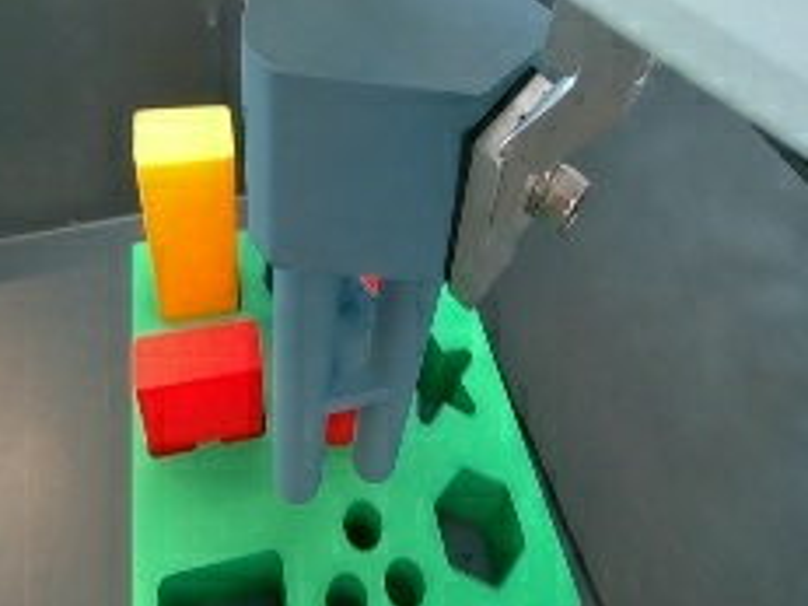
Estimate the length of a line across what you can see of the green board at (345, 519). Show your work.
True size ≈ 22.5 cm
Edge pixels: (135, 593), (525, 457)
Apparent size = √((525 − 135)² + (593 − 457)²) = 413 px
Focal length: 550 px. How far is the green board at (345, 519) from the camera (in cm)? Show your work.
Depth = focal length × true size / apparent size = 550 × 22.5 / 413 = 30.0 cm
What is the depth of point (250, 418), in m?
0.305
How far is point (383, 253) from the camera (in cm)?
13.1
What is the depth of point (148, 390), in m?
0.268
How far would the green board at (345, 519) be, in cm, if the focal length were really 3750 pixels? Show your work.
Depth = focal length × true size / apparent size = 3750 × 22.5 / 413 = 204.3 cm
